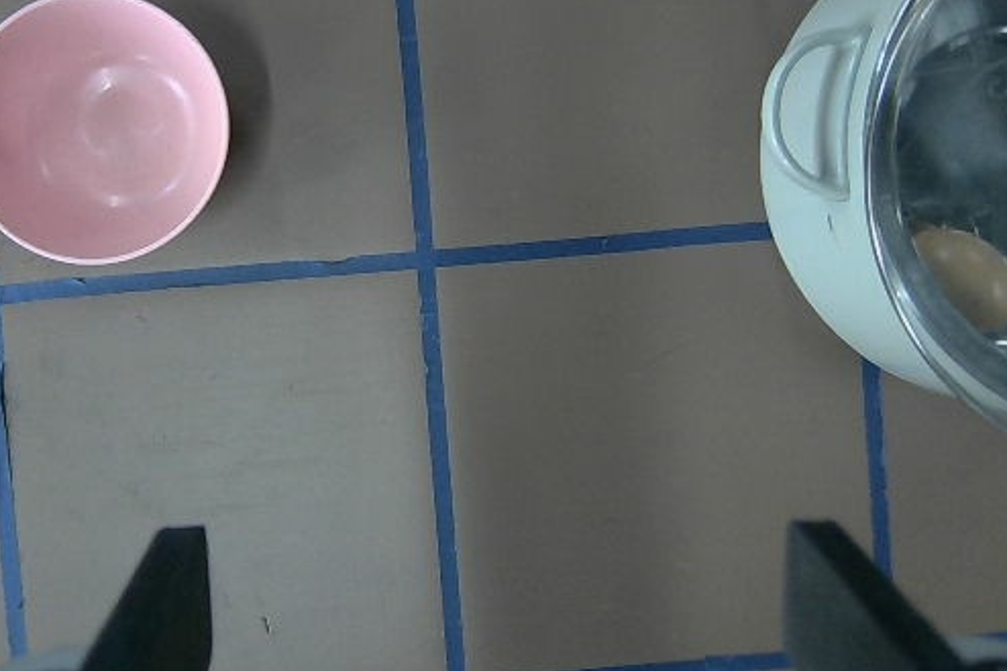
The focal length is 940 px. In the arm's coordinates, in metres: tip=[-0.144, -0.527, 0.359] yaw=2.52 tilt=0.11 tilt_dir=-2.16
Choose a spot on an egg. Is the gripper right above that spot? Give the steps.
Egg: pixel (975, 276)
Where the gripper would land: (443, 312)
Offset right in the picture ~ 0.249 m
Offset up in the picture ~ 0.022 m
Picture right, in the arm's axes = (cos(yaw), sin(yaw)) = (cos(2.52), sin(2.52)) = (-0.813, 0.582)
Picture up, in the arm's axes = (-sin(yaw), cos(yaw)) = (-0.582, -0.813)
Move = offset right * picture right + offset up * picture up = 0.249 * (-0.813, 0.582) + 0.022 * (-0.582, -0.813) = (-0.215, 0.127) m
Goal = tip + move = (-0.144, -0.527) + (-0.215, 0.127) = (-0.359, -0.400) m
Distance to move = sqrt((-0.215)**2 + 0.127**2) = 0.250 m
Lined up (within 0.02 m)? 0.250 >= 0.02, so no
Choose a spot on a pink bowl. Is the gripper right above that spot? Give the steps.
Pink bowl: pixel (92, 121)
Where the gripper would land: (443, 312)
Offset right in the picture ~ -0.189 m
Offset up in the picture ~ 0.108 m
Picture right, in the arm's axes = (cos(yaw), sin(yaw)) = (cos(2.52), sin(2.52)) = (-0.813, 0.582)
Picture up, in the arm's axes = (-sin(yaw), cos(yaw)) = (-0.582, -0.813)
Move = offset right * picture right + offset up * picture up = -0.189 * (-0.813, 0.582) + 0.108 * (-0.582, -0.813) = (0.091, -0.198) m
Goal = tip + move = (-0.144, -0.527) + (0.091, -0.198) = (-0.053, -0.725) m
Distance to move = sqrt(0.091**2 + (-0.198)**2) = 0.218 m
Lined up (within 0.02 m)? 0.218 >= 0.02, so no
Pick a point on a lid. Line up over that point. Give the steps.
Lid: pixel (967, 96)
Where the gripper would land: (443, 312)
Offset right in the picture ~ 0.271 m
Offset up in the picture ~ 0.111 m
Picture right, in the arm's axes = (cos(yaw), sin(yaw)) = (cos(2.52), sin(2.52)) = (-0.813, 0.582)
Picture up, in the arm's axes = (-sin(yaw), cos(yaw)) = (-0.582, -0.813)
Move = offset right * picture right + offset up * picture up = 0.271 * (-0.813, 0.582) + 0.111 * (-0.582, -0.813) = (-0.285, 0.067) m
Goal = tip + move = (-0.144, -0.527) + (-0.285, 0.067) = (-0.429, -0.460) m
Distance to move = sqrt((-0.285)**2 + 0.067**2) = 0.293 m
Already lined up (within 0.02 m)? 0.293 >= 0.02, so no
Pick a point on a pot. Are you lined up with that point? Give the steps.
Pot: pixel (944, 225)
Where the gripper would land: (443, 312)
Offset right in the picture ~ 0.259 m
Offset up in the picture ~ 0.045 m
Picture right, in the arm's axes = (cos(yaw), sin(yaw)) = (cos(2.52), sin(2.52)) = (-0.813, 0.582)
Picture up, in the arm's axes = (-sin(yaw), cos(yaw)) = (-0.582, -0.813)
Move = offset right * picture right + offset up * picture up = 0.259 * (-0.813, 0.582) + 0.045 * (-0.582, -0.813) = (-0.237, 0.114) m
Goal = tip + move = (-0.144, -0.527) + (-0.237, 0.114) = (-0.381, -0.413) m
Distance to move = sqrt((-0.237)**2 + 0.114**2) = 0.263 m
Lined up (within 0.02 m)? 0.263 >= 0.02, so no
